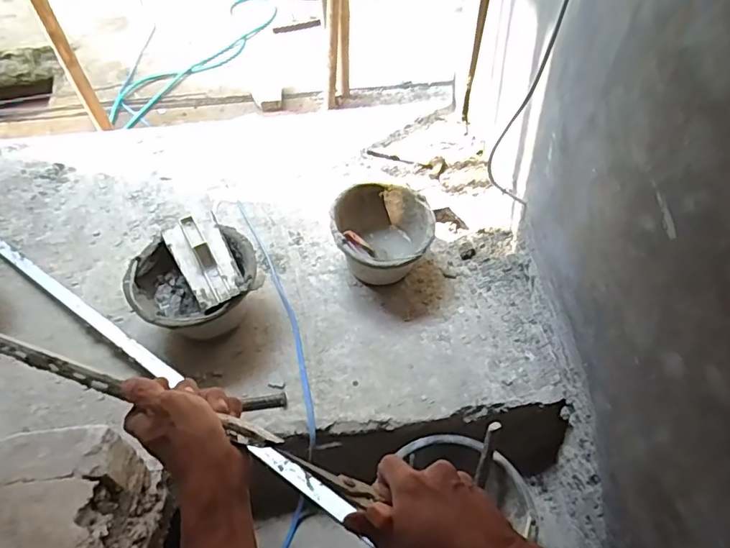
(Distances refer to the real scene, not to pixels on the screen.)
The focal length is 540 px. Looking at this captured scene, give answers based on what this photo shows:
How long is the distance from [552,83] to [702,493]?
0.74 m

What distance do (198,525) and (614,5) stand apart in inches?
33.44

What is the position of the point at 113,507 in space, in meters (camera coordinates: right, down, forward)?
(-0.372, 0.344, 0.794)

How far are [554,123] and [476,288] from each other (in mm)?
417

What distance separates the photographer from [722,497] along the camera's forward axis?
2.159ft

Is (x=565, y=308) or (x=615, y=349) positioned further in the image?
(x=565, y=308)

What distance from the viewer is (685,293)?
695 millimetres

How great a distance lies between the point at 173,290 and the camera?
45.62 inches

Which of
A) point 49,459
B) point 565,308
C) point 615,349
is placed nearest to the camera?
point 49,459

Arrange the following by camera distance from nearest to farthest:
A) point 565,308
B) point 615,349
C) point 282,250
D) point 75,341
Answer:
point 615,349 < point 565,308 < point 75,341 < point 282,250

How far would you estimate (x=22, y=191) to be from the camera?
1.48 metres

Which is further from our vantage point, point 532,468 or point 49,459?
point 532,468

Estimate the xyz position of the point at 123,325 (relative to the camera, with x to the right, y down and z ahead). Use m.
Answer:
(-0.539, 0.115, 1.203)

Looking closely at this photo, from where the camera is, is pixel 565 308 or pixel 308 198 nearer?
pixel 565 308

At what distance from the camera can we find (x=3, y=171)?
5.010 ft

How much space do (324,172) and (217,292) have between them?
614 millimetres

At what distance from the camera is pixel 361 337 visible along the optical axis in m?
1.19

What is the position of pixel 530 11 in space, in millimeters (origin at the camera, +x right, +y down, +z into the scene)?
(340, -537, 1104)

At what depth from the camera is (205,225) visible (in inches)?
45.16

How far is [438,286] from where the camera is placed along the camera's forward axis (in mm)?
1275

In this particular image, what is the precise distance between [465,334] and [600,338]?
1.076 ft

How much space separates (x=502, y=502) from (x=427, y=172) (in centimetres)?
86.9

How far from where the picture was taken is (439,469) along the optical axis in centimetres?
39.5
